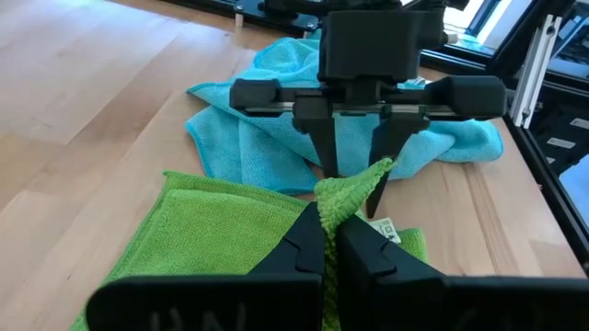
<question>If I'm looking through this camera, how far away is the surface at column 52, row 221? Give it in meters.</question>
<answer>~0.208 m</answer>
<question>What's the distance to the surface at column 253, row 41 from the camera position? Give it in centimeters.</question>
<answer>~44.5 cm</answer>
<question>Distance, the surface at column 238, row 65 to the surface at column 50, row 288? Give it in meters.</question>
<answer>~0.306 m</answer>
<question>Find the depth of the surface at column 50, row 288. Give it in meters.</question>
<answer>~0.180 m</answer>
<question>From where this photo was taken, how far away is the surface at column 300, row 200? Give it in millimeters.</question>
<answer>~244 mm</answer>
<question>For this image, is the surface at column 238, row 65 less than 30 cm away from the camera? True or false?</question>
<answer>false</answer>
